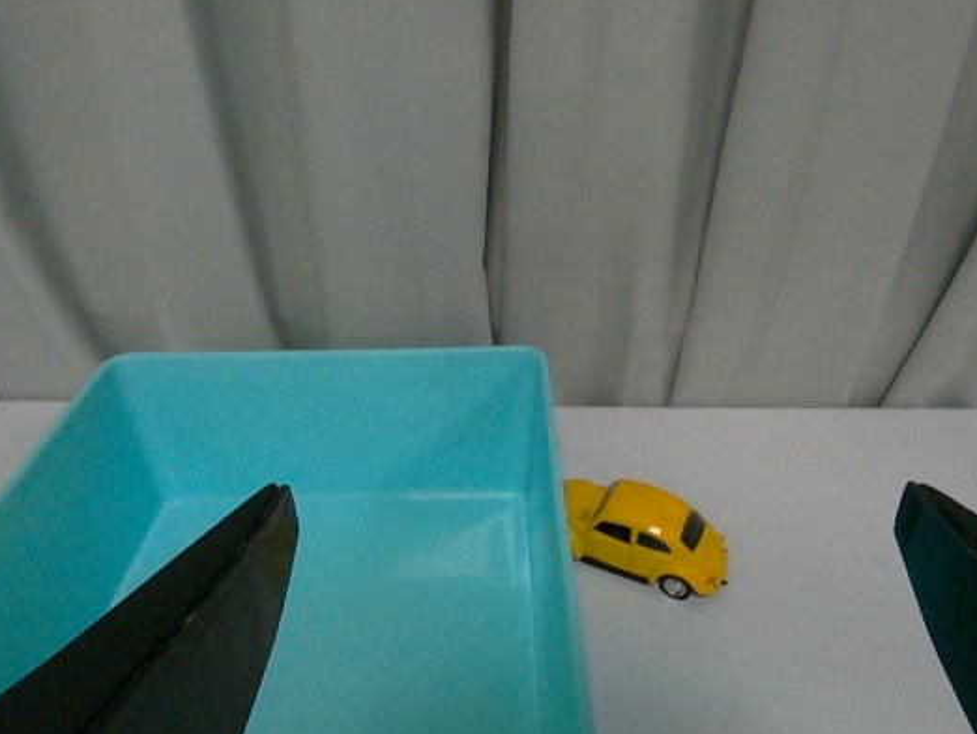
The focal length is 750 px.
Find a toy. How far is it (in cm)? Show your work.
Position in the image: (633, 528)
Edge pixels: (628, 576), (663, 491)
Apparent size = sqrt((663 - 628)**2 + (576 - 491)**2) = 92 px
True size ~ 4.9 cm
Distance from the camera = focal length * true size / apparent size = 750 * 4.9 / 92 = 39.9 cm
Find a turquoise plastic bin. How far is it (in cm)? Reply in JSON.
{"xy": [429, 650], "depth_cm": 36.5}
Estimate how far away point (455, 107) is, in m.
0.399
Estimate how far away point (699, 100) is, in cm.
42.3
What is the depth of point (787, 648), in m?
0.373
